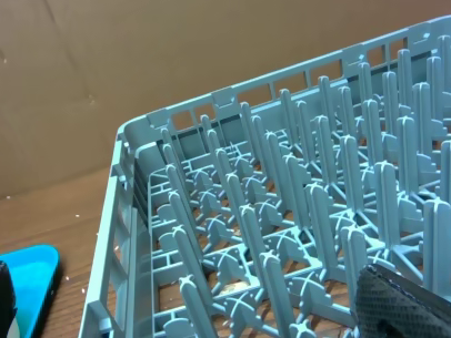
### How far do I shift left or right to line up with the dish rack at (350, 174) (inches)?
5.8 inches right

